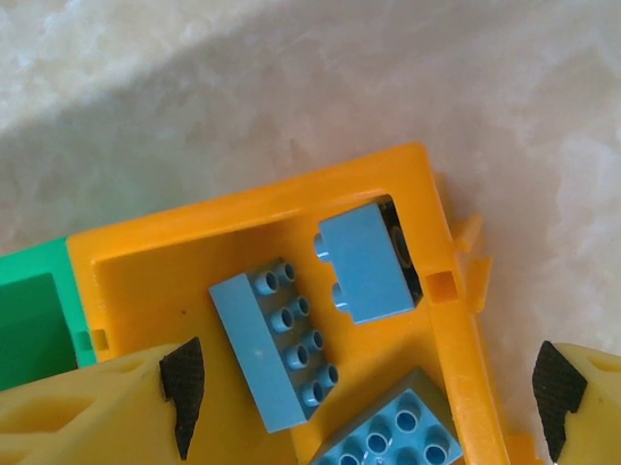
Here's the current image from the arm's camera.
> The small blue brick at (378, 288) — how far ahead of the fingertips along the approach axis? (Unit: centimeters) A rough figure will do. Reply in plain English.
Approx. 3 cm.
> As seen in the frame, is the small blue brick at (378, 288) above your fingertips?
Yes.
